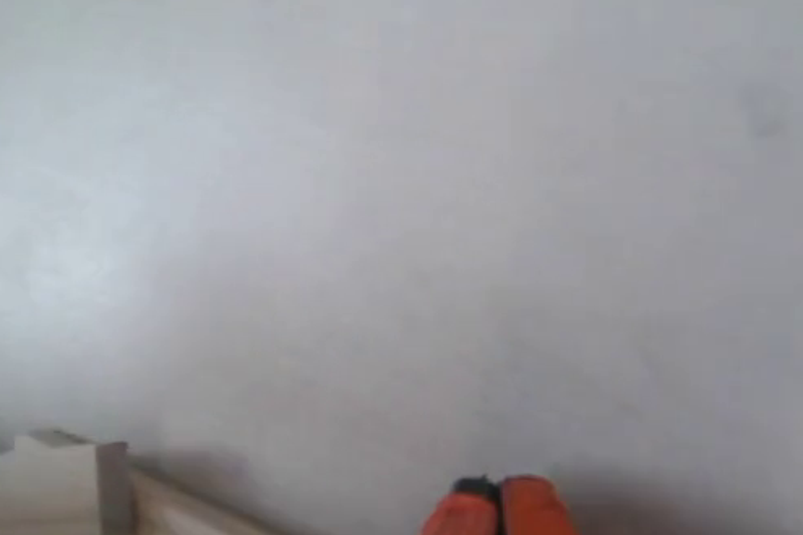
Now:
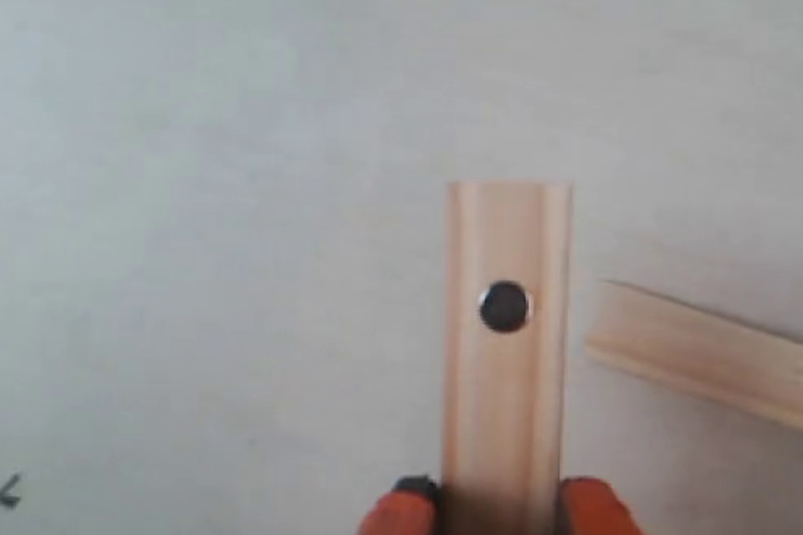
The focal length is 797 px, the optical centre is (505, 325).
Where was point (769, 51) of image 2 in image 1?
out of view
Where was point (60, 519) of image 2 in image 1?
out of view
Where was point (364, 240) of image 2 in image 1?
out of view
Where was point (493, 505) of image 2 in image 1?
moved
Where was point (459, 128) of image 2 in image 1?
out of view
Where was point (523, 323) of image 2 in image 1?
out of view
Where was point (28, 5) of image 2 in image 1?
out of view
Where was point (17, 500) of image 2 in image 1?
out of view
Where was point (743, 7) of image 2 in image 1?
out of view
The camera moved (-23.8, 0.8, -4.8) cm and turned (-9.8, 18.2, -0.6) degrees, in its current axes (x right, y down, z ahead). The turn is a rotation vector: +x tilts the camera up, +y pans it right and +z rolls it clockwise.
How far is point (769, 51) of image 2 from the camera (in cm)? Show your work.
Match in image 1: out of view, so can't triangulate
Estimated depth: about 17.1 cm
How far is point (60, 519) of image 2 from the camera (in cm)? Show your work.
Match in image 1: out of view, so can't triangulate
Estimated depth: about 18.1 cm
